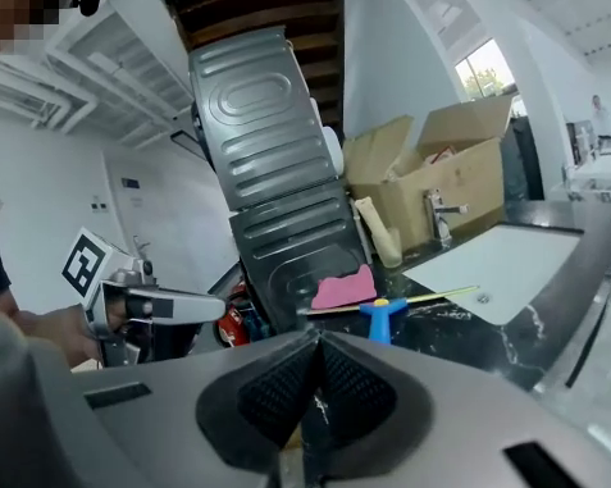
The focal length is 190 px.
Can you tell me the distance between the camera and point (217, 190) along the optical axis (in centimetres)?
439.7

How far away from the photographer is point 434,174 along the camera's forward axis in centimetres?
51.7

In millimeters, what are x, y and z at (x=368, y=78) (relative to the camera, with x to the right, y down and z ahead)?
(522, -1432, 1305)

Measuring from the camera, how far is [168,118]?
1.734 meters

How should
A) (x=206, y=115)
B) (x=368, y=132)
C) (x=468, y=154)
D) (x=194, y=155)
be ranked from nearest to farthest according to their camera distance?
1. (x=468, y=154)
2. (x=206, y=115)
3. (x=368, y=132)
4. (x=194, y=155)

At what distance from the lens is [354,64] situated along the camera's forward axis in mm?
1347

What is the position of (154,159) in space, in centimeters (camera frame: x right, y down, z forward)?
(-220.6, -120.5, 228.9)

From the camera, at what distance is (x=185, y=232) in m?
2.716

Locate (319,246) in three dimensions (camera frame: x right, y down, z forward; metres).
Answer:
(0.059, 0.011, 0.809)

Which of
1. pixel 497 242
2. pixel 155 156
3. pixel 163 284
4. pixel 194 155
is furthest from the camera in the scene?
pixel 194 155

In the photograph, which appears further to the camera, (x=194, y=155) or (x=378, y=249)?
(x=194, y=155)

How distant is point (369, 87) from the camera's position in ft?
4.460

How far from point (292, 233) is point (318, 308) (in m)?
0.421

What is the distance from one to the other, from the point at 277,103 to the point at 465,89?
1036 millimetres

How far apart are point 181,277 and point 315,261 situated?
2287mm

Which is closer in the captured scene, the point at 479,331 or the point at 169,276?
the point at 479,331

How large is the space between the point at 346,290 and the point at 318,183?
1.574ft

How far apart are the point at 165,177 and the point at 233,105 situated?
2645 millimetres

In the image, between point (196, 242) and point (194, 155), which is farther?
point (194, 155)

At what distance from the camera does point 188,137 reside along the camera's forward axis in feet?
7.305

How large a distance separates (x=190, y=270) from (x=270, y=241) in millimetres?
2364

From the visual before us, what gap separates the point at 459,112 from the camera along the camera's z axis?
2.255 ft

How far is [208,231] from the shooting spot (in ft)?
11.449
